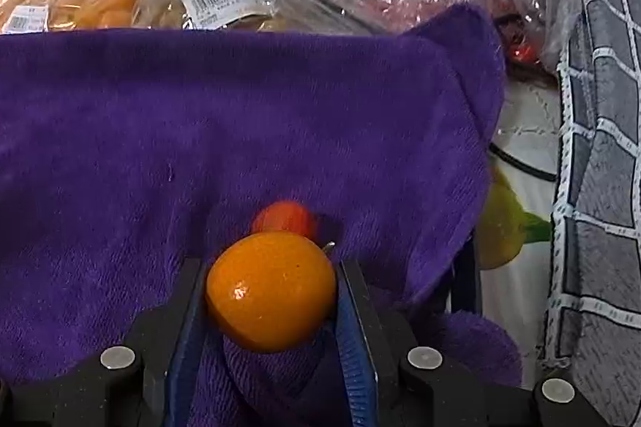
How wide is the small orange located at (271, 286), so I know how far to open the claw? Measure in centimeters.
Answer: 3 centimeters
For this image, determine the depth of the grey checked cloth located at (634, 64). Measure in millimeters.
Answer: 169 millimeters
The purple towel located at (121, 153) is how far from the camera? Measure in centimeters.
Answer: 21 centimeters
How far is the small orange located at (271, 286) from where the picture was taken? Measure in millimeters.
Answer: 102 millimeters
